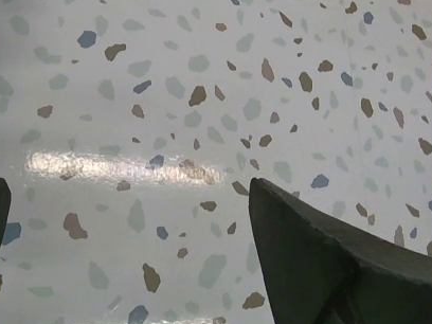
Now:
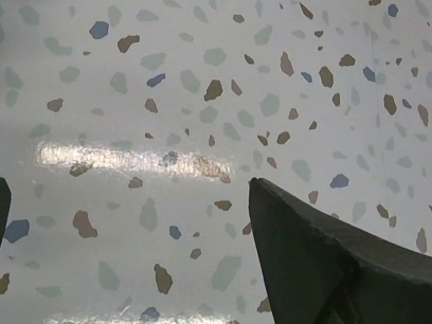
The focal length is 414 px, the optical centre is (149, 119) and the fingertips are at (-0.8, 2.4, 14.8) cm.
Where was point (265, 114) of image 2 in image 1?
[247, 118]
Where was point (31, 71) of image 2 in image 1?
[21, 79]
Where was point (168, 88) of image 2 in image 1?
[154, 94]
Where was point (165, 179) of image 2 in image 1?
[152, 181]
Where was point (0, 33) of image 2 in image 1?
out of view
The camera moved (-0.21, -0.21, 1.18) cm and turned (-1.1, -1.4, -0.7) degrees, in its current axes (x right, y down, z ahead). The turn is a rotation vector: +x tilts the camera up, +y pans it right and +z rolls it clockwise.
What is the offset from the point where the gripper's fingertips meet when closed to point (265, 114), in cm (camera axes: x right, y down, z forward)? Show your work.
Match in image 1: (247, 118)
Lens distortion: small
Without the rotation = (247, 118) rotated by (1.1, 1.4, 0.7) degrees = (258, 111)
Shift in x = 258 - 265 = -7 px, too small to triangulate
Estimated depth ~ 32.2 cm
Right of the camera = (x - centre x) * depth / focal length = (265 - 149) * 32.2 / 414 = 9.0 cm
Down from the camera = (y - centre y) * depth / focal length = (114 - 119) * 32.2 / 414 = -0.4 cm
From the fingertips = (right, down, depth) - fingertips = (9.0, -0.4, 32.2) - (-0.8, 2.4, 14.8) = (9.8, -2.8, 17.4) cm
Would the fingertips close on that exact spot? no
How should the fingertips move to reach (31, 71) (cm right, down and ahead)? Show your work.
Match in image 1: (21, 79)
Lens distortion: small
Without the rotation = (21, 79) rotated by (1.1, 1.4, 0.7) degrees = (32, 70)
Shift in x = 32 - 31 = 1 px, too small to triangulate
Estimated depth ~ 27.0 cm
Right of the camera = (x - centre x) * depth / focal length = (31 - 149) * 27.0 / 414 = -7.7 cm
Down from the camera = (y - centre y) * depth / focal length = (71 - 119) * 27.0 / 414 = -3.1 cm
From the fingertips = (right, down, depth) - fingertips = (-7.7, -3.1, 27.0) - (-0.8, 2.4, 14.8) = (-6.9, -5.5, 12.2) cm
Would the fingertips close on that exact spot? no
